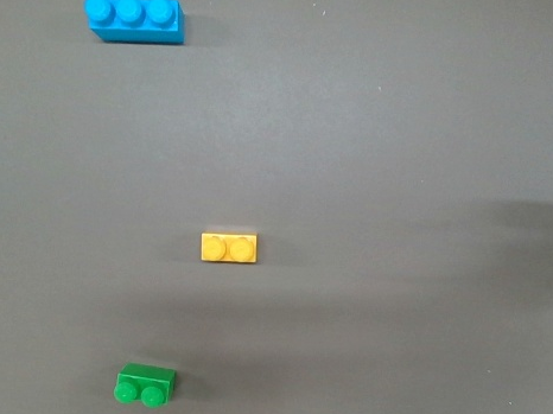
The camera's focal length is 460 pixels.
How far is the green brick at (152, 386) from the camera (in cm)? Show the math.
True size ≈ 6.5 cm
Endpoints: (117, 380), (172, 390)
Size in pixels = √((172 - 117)² + (390 - 380)²) = 56 px
Distance = focal length · true size / size in pixels = 460 · 6.5 / 56 = 53.4 cm
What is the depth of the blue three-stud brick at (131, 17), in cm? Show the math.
True size ≈ 9.4 cm
Endpoints: (87, 16), (183, 20)
Size in pixels = √((183 - 87)² + (20 - 16)²) = 96 px
Distance = focal length · true size / size in pixels = 460 · 9.4 / 96 = 45.0 cm
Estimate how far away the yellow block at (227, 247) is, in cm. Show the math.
True size ≈ 6.2 cm
Endpoints: (200, 247), (255, 248)
Size in pixels = √((255 - 200)² + (248 - 247)²) = 55 px
Distance = focal length · true size / size in pixels = 460 · 6.2 / 55 = 51.9 cm
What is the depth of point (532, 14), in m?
0.505
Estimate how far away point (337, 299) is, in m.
0.568
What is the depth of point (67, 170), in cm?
53.5
